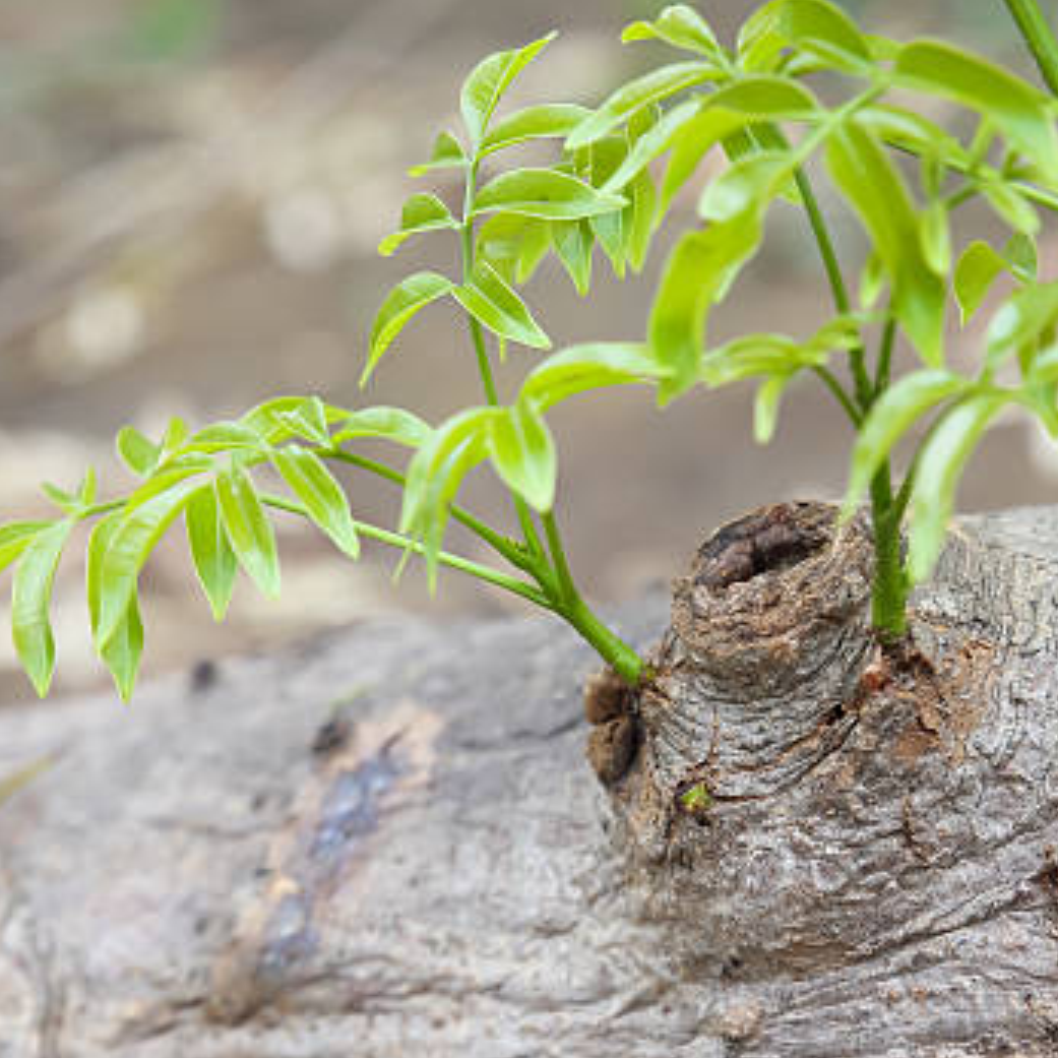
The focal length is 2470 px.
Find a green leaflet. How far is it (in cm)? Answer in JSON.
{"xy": [891, 233], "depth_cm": 33.2}
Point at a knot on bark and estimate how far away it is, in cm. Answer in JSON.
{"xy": [751, 666], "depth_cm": 41.3}
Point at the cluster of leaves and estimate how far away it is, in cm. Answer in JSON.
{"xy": [739, 190], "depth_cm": 33.4}
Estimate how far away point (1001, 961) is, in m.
0.411
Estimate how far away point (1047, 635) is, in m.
0.429
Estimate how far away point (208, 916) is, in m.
0.508
